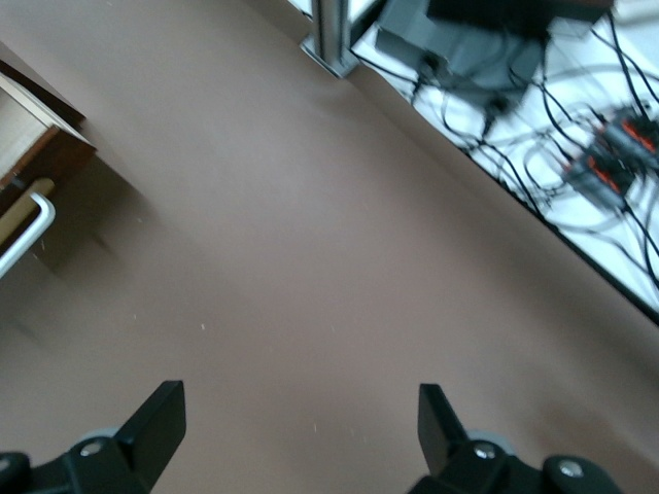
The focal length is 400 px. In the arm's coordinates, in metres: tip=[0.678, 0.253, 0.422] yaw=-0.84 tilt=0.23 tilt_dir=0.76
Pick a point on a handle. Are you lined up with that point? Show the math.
Handle: at (44, 220)
Where the gripper would land: (324, 323)
Offset right in the picture ≈ -0.320 m
Offset up in the picture ≈ 0.131 m
Picture right, in the arm's axes = (cos(yaw), sin(yaw)) = (cos(-0.84), sin(-0.84)) = (0.667, -0.745)
Picture up, in the arm's axes = (-sin(yaw), cos(yaw)) = (0.745, 0.667)
Move = offset right × picture right + offset up × picture up = -0.320 × (0.667, -0.745) + 0.131 × (0.745, 0.667) = (-0.116, 0.326) m
New position = tip + move = (0.678, 0.253) + (-0.116, 0.326) = (0.562, 0.579) m
Length of the move = √((-0.116)² + 0.326²) = 0.346 m
Lined up (within 0.02 m)? 0.346 ≥ 0.02, so no
